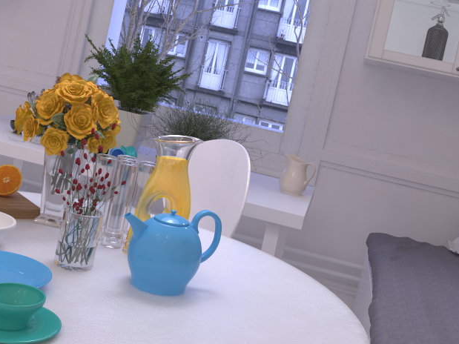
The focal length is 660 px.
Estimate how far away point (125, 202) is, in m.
1.409
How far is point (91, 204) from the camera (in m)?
1.175
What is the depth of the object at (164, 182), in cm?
141.6
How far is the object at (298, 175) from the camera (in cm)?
270.6
